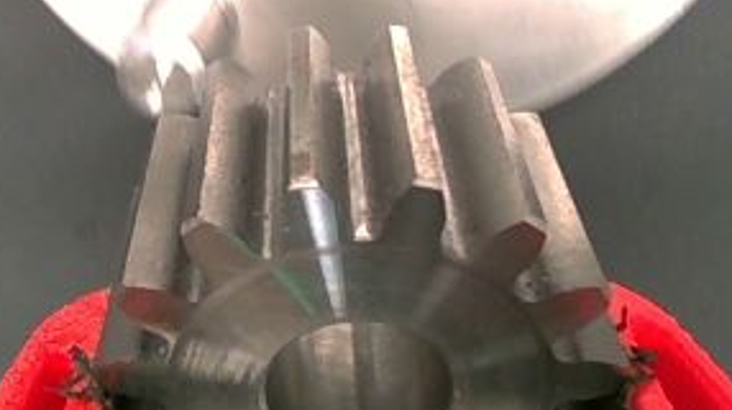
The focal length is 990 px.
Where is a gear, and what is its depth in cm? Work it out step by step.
Pixel: (359, 336)
Edge pixels: (132, 238), (623, 352)
Size in the image = sqrt((623 - 132)^2 + (352 - 238)^2) = 504 px
True size ≈ 4.0 cm
Depth = focal length * true size / size in the image = 990 * 4.0 / 504 = 7.9 cm
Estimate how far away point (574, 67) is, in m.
0.164
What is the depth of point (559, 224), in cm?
8.1
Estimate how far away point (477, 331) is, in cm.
7.6
